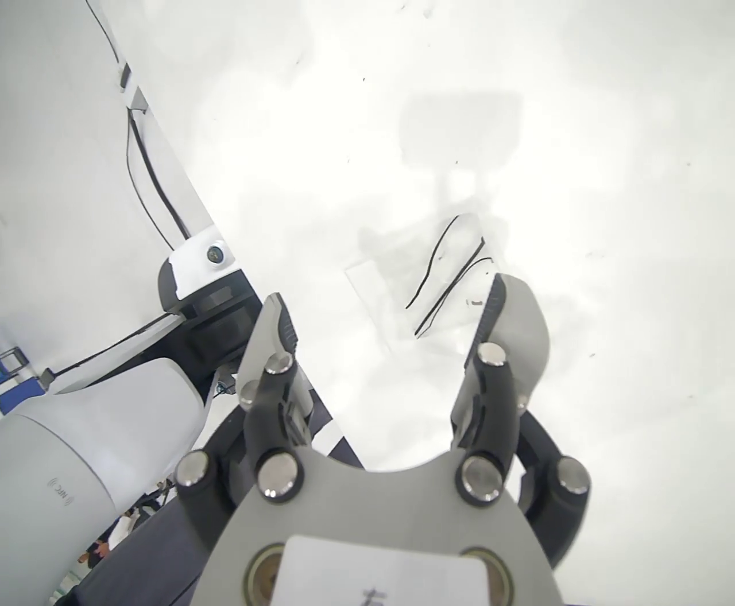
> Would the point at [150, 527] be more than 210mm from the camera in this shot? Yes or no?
Yes
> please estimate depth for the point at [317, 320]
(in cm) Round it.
27cm
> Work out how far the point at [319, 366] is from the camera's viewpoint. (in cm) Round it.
30cm
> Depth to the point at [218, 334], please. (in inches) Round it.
34in
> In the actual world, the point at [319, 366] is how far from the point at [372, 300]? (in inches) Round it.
4in
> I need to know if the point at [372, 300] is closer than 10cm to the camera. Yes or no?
No
